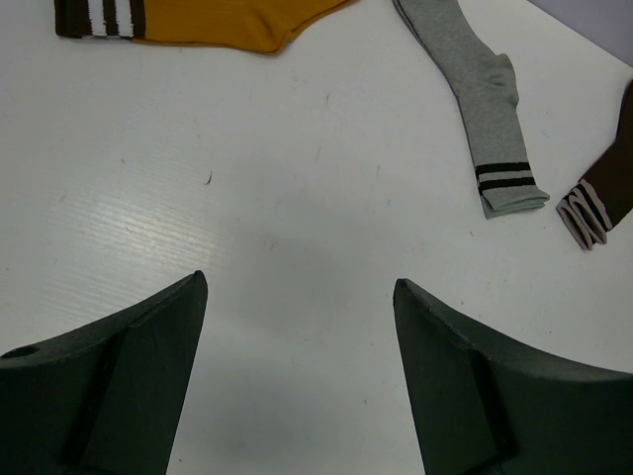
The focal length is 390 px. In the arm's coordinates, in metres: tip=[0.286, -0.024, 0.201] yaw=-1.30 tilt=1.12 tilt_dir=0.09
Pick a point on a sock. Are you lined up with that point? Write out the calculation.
Sock: pixel (480, 76)
Where the gripper would land, going straight down: (231, 304)
Offset right in the picture ≈ 0.267 m
Offset up in the picture ≈ 0.265 m
Picture right, in the arm's axes = (cos(yaw), sin(yaw)) = (cos(-1.30), sin(-1.30)) = (0.267, -0.964)
Picture up, in the arm's axes = (-sin(yaw), cos(yaw)) = (0.964, 0.267)
Move = offset right × picture right + offset up × picture up = 0.267 × (0.267, -0.964) + 0.265 × (0.964, 0.267) = (0.327, -0.187) m
Target = tip + move = (0.286, -0.024) + (0.327, -0.187) = (0.613, -0.211) m
Length of the move = √(0.327² + (-0.187)²) = 0.377 m
Lined up (within 0.02 m)? 0.377 ≥ 0.02, so no
